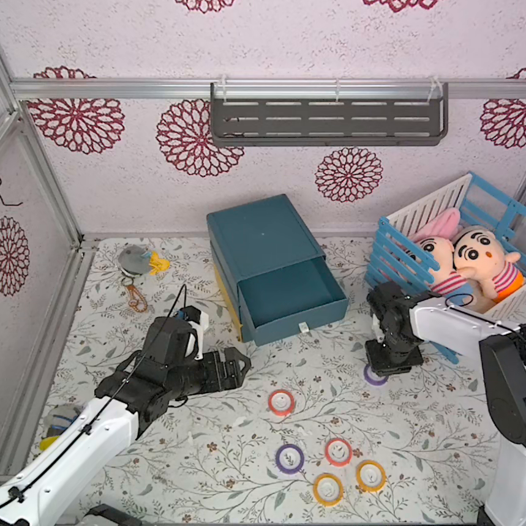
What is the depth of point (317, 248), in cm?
90.9
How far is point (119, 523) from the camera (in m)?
0.651
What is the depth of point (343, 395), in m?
0.949
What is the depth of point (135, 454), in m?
0.870
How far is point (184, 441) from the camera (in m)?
0.889
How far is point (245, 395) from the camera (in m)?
0.949
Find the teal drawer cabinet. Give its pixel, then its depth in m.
(275, 275), 0.864 m
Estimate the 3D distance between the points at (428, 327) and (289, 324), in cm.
23.8
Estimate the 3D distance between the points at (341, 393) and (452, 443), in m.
0.230
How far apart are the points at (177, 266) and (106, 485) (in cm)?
53.9
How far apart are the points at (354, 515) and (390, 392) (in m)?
0.255
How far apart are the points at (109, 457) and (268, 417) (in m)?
0.426
